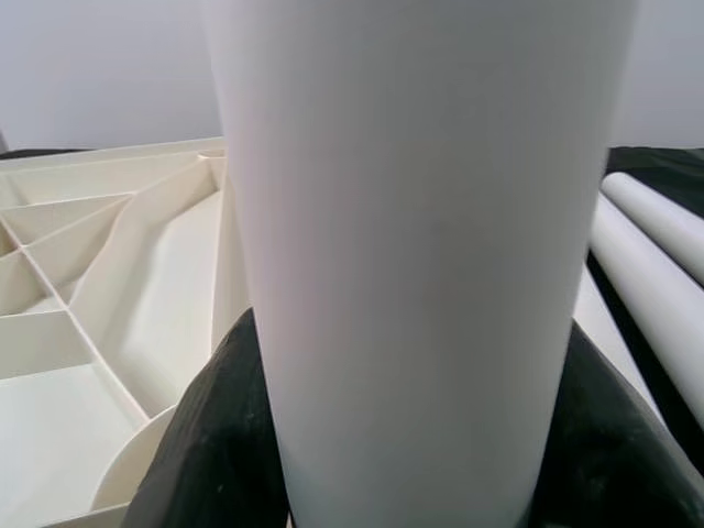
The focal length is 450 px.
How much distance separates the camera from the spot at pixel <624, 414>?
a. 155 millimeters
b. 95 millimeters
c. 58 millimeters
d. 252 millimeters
c
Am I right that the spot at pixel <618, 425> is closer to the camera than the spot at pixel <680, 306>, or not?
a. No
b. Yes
b
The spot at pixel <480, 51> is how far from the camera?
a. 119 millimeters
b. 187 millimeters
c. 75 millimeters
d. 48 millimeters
d
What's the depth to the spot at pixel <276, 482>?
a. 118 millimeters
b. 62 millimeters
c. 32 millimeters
b
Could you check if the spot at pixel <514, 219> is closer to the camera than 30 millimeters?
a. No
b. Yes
a
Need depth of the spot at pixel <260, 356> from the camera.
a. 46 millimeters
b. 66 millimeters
b
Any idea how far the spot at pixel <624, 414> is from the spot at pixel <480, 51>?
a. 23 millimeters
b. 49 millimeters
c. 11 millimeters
b
